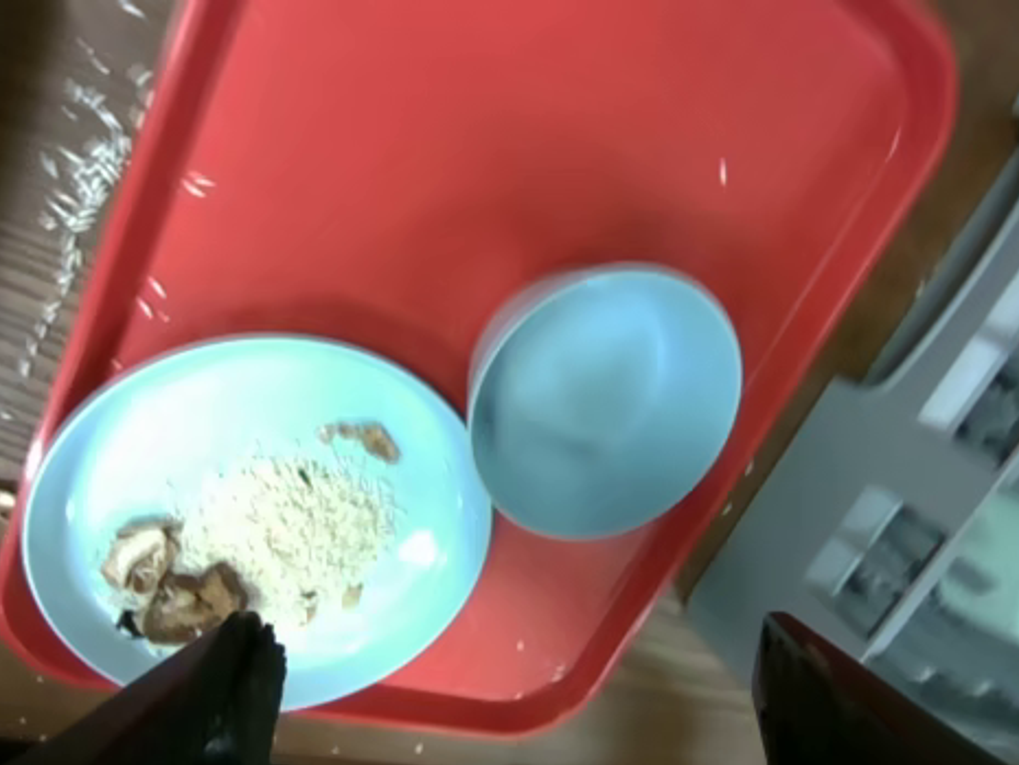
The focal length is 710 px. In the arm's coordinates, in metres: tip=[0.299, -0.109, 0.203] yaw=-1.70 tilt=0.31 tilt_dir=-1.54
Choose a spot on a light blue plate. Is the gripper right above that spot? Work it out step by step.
Light blue plate: at (237, 397)
Spot straight below the gripper: (356, 275)
Gap right in the picture ≈ -0.051 m
Gap up in the picture ≈ -0.046 m
Picture right, in the arm's axes = (cos(yaw), sin(yaw)) = (cos(-1.70), sin(-1.70)) = (-0.129, -0.992)
Picture up, in the arm's axes = (-sin(yaw), cos(yaw)) = (0.992, -0.129)
Move = gap right * picture right + gap up * picture up = -0.051 * (-0.129, -0.992) + (-0.046) * (0.992, -0.129) = (-0.039, 0.057) m
Goal = tip + move = (0.299, -0.109) + (-0.039, 0.057) = (0.260, -0.052) m
Length of the move = sqrt((-0.039)^2 + 0.057^2) = 0.069 m
Lined up (within 0.02 m)? 0.069 >= 0.02, so no
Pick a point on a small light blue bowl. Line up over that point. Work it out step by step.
Small light blue bowl: at (608, 360)
Spot straight below the gripper: (356, 275)
Gap right in the picture ≈ 0.111 m
Gap up in the picture ≈ -0.048 m
Picture right, in the arm's axes = (cos(yaw), sin(yaw)) = (cos(-1.70), sin(-1.70)) = (-0.129, -0.992)
Picture up, in the arm's axes = (-sin(yaw), cos(yaw)) = (0.992, -0.129)
Move = gap right * picture right + gap up * picture up = 0.111 * (-0.129, -0.992) + (-0.048) * (0.992, -0.129) = (-0.062, -0.104) m
Goal = tip + move = (0.299, -0.109) + (-0.062, -0.104) = (0.237, -0.213) m
Length of the move = sqrt((-0.062)^2 + (-0.104)^2) = 0.121 m
Lined up before the move (within 0.02 m)? 0.121 >= 0.02, so no
